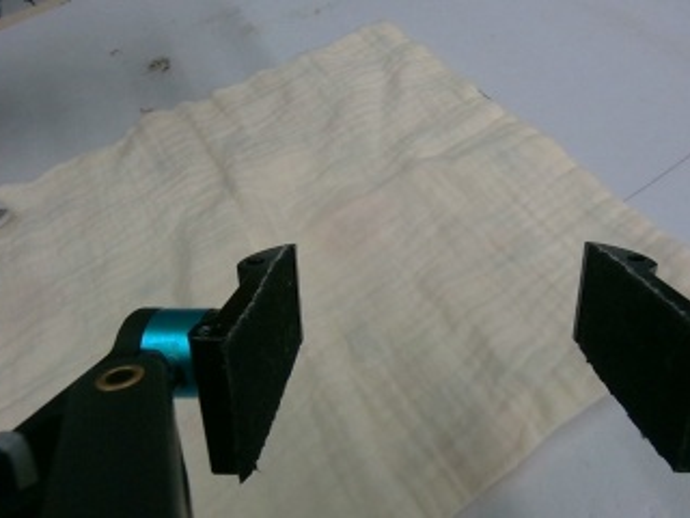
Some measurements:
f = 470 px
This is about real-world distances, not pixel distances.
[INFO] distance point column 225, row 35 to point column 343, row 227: 22.9 centimetres
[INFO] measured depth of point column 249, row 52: 34.9 centimetres
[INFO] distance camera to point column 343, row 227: 23.2 centimetres
